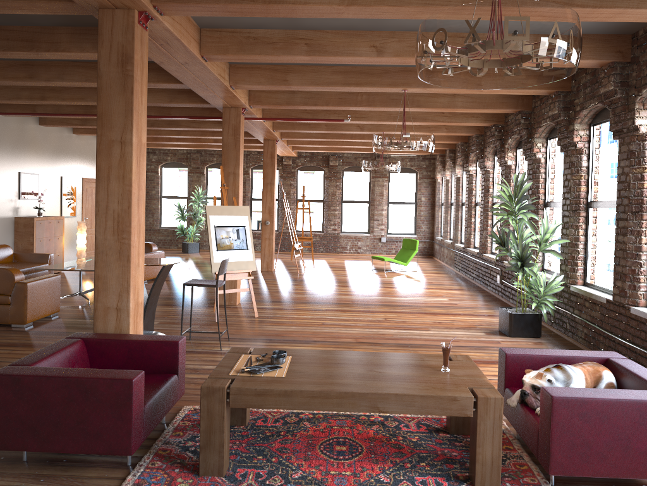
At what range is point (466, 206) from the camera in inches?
515

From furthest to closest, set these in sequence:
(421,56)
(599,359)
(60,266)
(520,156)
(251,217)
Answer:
(251,217)
(520,156)
(60,266)
(599,359)
(421,56)

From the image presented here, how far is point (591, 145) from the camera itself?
6.90 metres

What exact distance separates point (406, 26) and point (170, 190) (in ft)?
46.1

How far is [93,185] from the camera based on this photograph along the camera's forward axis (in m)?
14.4

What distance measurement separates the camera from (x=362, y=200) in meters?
18.0

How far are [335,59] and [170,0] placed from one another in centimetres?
199

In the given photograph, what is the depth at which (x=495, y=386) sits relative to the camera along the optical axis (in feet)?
16.8

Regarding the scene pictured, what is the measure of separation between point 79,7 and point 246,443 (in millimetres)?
3528

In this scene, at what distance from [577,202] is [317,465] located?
508cm

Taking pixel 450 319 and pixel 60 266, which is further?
pixel 60 266

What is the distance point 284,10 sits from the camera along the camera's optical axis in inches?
171

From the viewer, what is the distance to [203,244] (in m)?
18.1

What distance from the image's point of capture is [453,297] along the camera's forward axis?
10.1 meters

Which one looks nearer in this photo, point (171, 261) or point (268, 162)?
point (171, 261)

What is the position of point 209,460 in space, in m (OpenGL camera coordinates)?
(-0.67, -1.42, -3.27)

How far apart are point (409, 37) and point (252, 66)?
7.72 feet

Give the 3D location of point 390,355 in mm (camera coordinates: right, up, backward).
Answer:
(483, -995, -4018)

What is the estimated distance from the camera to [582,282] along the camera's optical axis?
6.98m

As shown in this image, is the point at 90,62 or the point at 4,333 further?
the point at 90,62

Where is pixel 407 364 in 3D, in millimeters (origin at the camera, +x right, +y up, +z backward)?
(571, -1002, -3820)

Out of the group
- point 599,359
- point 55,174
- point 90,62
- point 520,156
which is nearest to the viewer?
point 599,359

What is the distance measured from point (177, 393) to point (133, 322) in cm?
71
